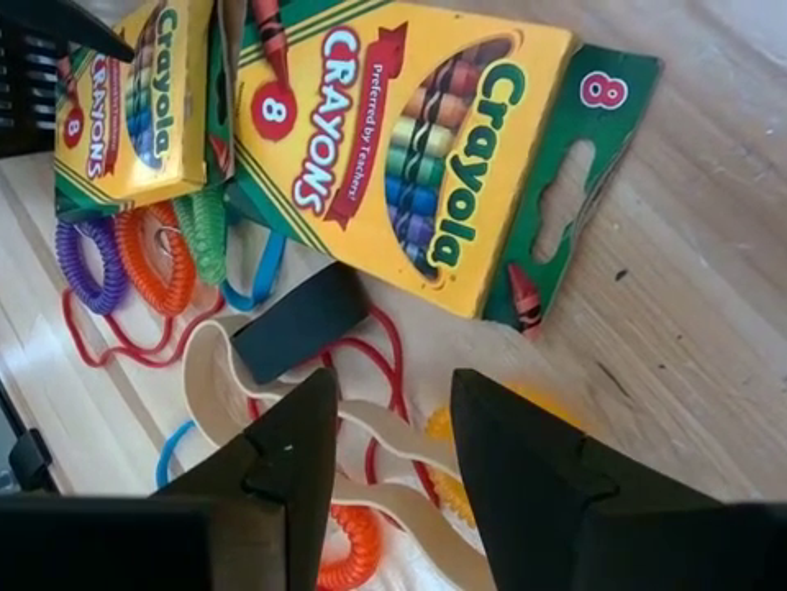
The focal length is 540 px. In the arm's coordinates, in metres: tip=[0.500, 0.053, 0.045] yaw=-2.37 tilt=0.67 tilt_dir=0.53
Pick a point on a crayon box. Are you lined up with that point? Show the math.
Crayon box: pixel (386, 150)
Where the gripper would land, going straight down: (492, 335)
Gap right in the picture ≈ -0.025 m
Gap up in the picture ≈ 0.050 m
Picture right, in the arm's axes = (cos(yaw), sin(yaw)) = (cos(-2.37), sin(-2.37)) = (-0.717, -0.697)
Picture up, in the arm's axes = (-sin(yaw), cos(yaw)) = (0.697, -0.717)
Move = gap right × picture right + gap up × picture up = -0.025 × (-0.717, -0.697) + 0.050 × (0.697, -0.717) = (0.053, -0.018) m
Target = tip + move = (0.500, 0.053) + (0.053, -0.018) = (0.553, 0.035) m
Distance to move = √(0.053² + (-0.018)²) = 0.056 m
Lined up (within 0.02 m)? 0.056 ≥ 0.02, so no
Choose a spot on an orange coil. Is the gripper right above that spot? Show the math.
Orange coil: pixel (168, 294)
Where the gripper would land, going straight down: (492, 335)
Gap right in the picture ≈ -0.134 m
Gap up in the picture ≈ -0.003 m
Picture right, in the arm's axes = (cos(yaw), sin(yaw)) = (cos(-2.37), sin(-2.37)) = (-0.717, -0.697)
Picture up, in the arm's axes = (-sin(yaw), cos(yaw)) = (0.697, -0.717)
Move = gap right × picture right + gap up × picture up = -0.134 × (-0.717, -0.697) + (-0.003) × (0.697, -0.717) = (0.094, 0.096) m
Target = tip + move = (0.500, 0.053) + (0.094, 0.096) = (0.594, 0.149) m
Distance to move = √(0.094² + 0.096²) = 0.134 m
Lined up (within 0.02 m)? 0.134 ≥ 0.02, so no
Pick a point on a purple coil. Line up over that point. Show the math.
Purple coil: pixel (102, 297)
Where the gripper would land, going straight down: (492, 335)
Gap right in the picture ≈ -0.189 m
Gap up in the picture ≈ -0.012 m, after correcting for the viewing angle (in raw pixels, the point is above the landing spot)
Picture right, in the arm's axes = (cos(yaw), sin(yaw)) = (cos(-2.37), sin(-2.37)) = (-0.717, -0.697)
Picture up, in the arm's axes = (-sin(yaw), cos(yaw)) = (0.697, -0.717)
Move = gap right × picture right + gap up × picture up = -0.189 × (-0.717, -0.697) + (-0.012) × (0.697, -0.717) = (0.127, 0.140) m
Target = tip + move = (0.500, 0.053) + (0.127, 0.140) = (0.627, 0.193) m
Distance to move = √(0.127² + 0.140²) = 0.189 m
Lined up to begin with (within 0.02 m)? 0.189 ≥ 0.02, so no
